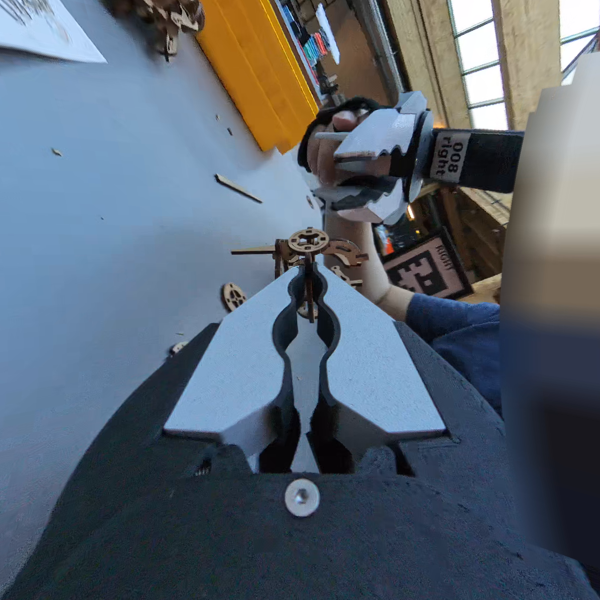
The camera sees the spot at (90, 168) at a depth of 168 mm.
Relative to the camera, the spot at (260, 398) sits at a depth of 72 mm.
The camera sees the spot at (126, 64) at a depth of 236 mm.
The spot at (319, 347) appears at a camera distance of 379 mm.
